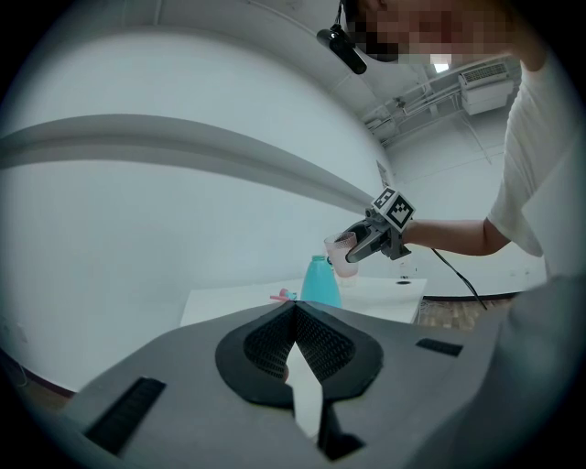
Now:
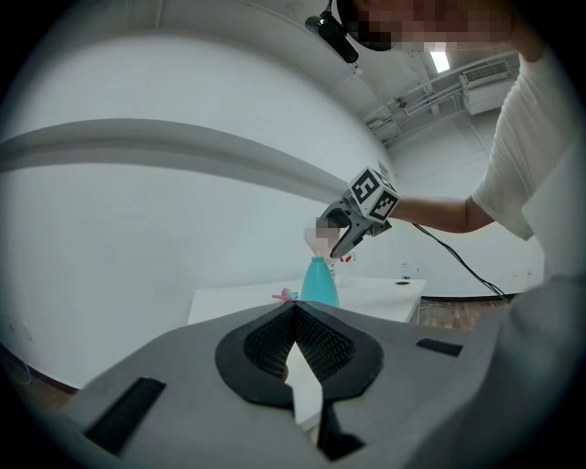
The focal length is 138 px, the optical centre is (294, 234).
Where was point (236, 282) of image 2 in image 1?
[233, 282]
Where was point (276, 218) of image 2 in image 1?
[274, 217]
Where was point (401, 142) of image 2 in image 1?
[399, 142]
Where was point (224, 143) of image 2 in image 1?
[222, 140]
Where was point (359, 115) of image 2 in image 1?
[357, 115]
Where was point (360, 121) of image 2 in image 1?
[358, 120]
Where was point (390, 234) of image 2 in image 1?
hidden
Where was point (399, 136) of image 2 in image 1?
[398, 135]
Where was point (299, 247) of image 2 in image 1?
[298, 247]
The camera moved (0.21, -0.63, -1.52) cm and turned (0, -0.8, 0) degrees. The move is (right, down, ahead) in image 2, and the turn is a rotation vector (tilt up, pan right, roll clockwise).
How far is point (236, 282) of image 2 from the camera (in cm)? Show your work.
In image 1: (233, 282)
Lens distortion: small
Corrected for the turn = (233, 282) rotated by (0, 0.8, 0) degrees = (235, 282)
Parallax in x = 235 - 236 = -1 px, too small to triangulate
Estimated depth ~ 63.6 cm
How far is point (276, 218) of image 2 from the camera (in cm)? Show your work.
In image 1: (274, 217)
Lens distortion: small
Corrected for the turn = (274, 217) rotated by (0, 0.8, 0) degrees = (276, 217)
Parallax in y = 217 - 218 = -1 px, too small to triangulate
Estimated depth ~ 81.9 cm
